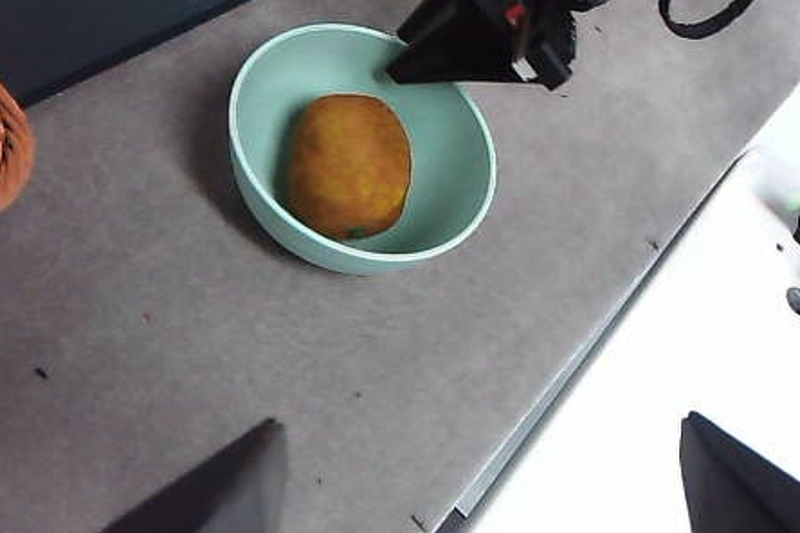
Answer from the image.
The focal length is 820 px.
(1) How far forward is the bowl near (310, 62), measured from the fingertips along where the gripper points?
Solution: Roughly 0.280 meters ahead of the tips.
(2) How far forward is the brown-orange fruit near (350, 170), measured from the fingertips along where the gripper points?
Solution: Roughly 0.239 meters ahead of the tips.
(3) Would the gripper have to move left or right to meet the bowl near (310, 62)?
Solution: That's left.
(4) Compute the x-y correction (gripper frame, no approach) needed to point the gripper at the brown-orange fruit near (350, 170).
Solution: Shift 0.060 meters left and 0.024 meters down.
